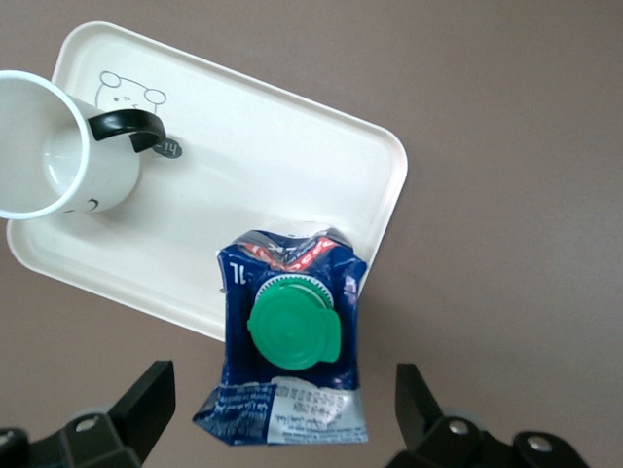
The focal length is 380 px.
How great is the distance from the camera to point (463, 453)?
3.72 inches

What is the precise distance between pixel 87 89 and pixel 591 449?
1.849ft

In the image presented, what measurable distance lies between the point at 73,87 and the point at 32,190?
9.8cm

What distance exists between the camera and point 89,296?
1.123ft

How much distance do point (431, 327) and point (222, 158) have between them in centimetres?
24.1

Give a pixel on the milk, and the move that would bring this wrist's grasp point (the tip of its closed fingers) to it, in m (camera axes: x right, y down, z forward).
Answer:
(292, 327), offset (0.003, -0.028, -0.032)

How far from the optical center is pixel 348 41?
1.060 feet

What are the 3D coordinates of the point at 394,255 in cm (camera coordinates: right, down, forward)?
(7.2, 1.8, 33.6)

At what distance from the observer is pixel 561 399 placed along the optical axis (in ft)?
1.133

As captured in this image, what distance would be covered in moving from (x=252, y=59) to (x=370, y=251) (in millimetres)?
195

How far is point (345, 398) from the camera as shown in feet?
0.456

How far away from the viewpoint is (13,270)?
34.1cm

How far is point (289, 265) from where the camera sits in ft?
0.490

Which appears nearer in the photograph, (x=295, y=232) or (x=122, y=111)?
(x=122, y=111)

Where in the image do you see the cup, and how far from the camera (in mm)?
(49,146), 324 mm

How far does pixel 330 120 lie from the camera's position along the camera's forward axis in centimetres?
32.7

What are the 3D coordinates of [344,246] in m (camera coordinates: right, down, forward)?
(0.013, 0.004, 0.157)

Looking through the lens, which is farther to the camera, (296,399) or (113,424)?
(296,399)
